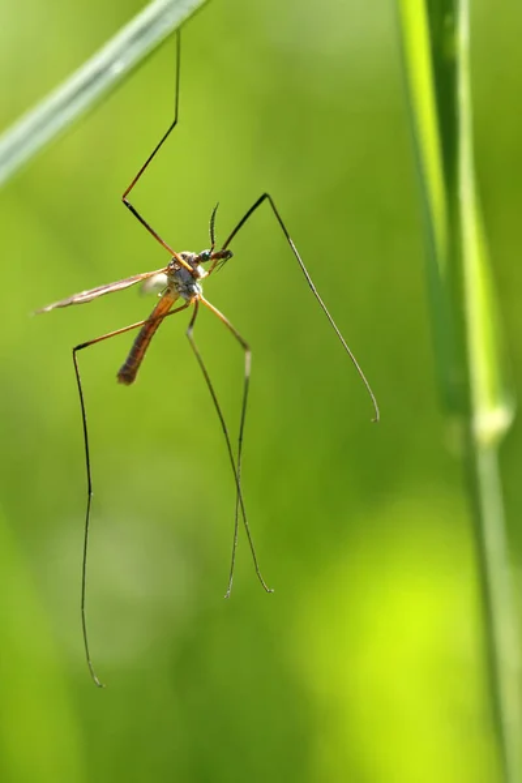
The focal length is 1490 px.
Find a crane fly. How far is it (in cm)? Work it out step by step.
Location: (183, 298)
Opposite edges: (99, 684), (178, 31)
Size in pixels = sqrt((178 - 99)^2 + (684 - 31)^2) = 658 px
True size ≈ 5.3 cm
Depth = focal length * true size / size in pixels = 1490 * 5.3 / 658 = 12.0 cm
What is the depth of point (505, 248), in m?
0.15
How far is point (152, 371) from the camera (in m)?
0.15
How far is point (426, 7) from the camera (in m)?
0.09
